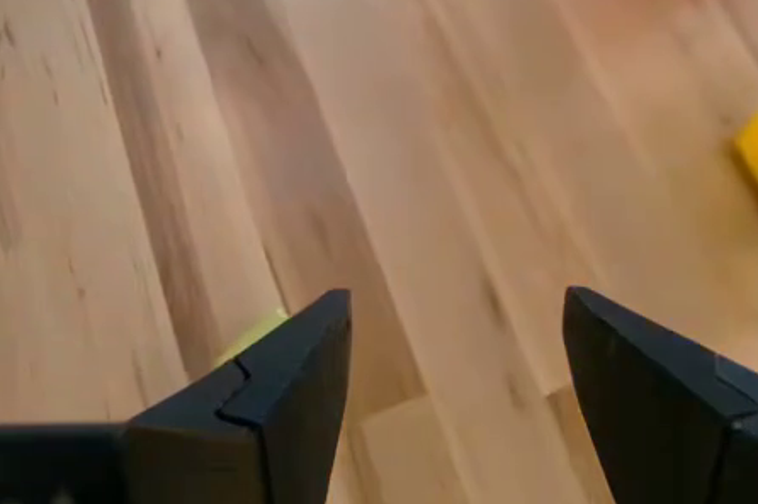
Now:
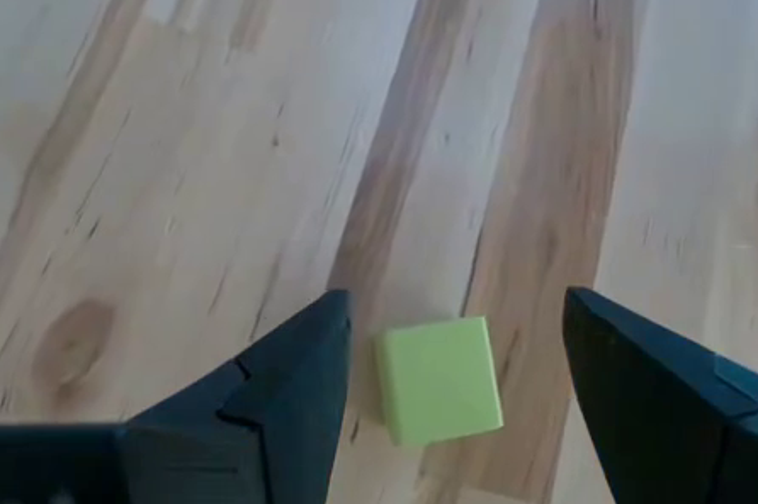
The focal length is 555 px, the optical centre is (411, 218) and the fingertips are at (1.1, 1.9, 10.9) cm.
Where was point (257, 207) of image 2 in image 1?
[98, 342]
